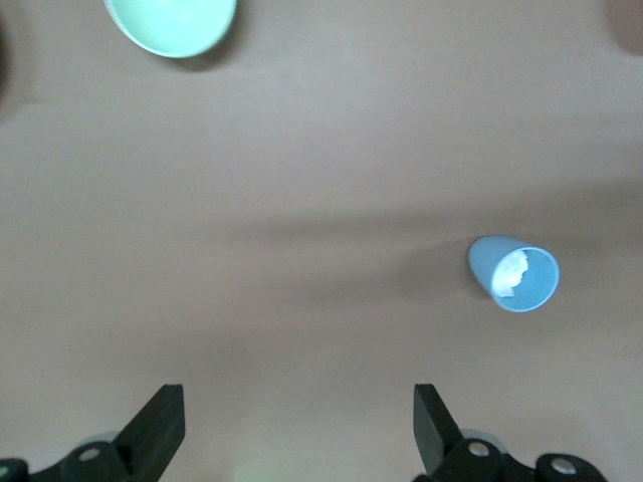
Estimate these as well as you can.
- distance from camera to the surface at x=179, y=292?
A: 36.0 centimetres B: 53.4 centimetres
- B
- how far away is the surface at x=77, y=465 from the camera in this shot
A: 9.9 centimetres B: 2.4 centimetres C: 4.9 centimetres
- A
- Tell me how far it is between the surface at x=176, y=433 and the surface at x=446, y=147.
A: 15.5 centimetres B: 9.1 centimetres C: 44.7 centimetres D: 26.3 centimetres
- C
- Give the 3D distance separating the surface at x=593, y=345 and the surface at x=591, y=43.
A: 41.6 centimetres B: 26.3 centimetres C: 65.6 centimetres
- A
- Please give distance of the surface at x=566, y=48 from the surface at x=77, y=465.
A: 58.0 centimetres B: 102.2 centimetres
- A
